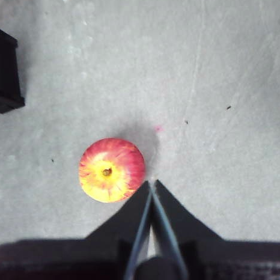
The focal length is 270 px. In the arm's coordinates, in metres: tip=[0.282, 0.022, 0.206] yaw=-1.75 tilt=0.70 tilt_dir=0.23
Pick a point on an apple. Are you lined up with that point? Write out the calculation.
Apple: pixel (111, 170)
Where the gripper would land, going straight down: (204, 199)
Gap right in the picture ≈ -0.093 m
Gap up in the picture ≈ 0.029 m
Picture right, in the arm's axes = (cos(yaw), sin(yaw)) = (cos(-1.75), sin(-1.75)) = (-0.178, -0.984)
Picture up, in the arm's axes = (-sin(yaw), cos(yaw)) = (0.984, -0.178)
Move = gap right × picture right + gap up × picture up = -0.093 × (-0.178, -0.984) + 0.029 × (0.984, -0.178) = (0.045, 0.086) m
Goal = tip + move = (0.282, 0.022) + (0.045, 0.086) = (0.327, 0.108) m
Distance to move = √(0.045² + 0.086²) = 0.097 m
Lined up (within 0.02 m)? 0.097 ≥ 0.02, so no
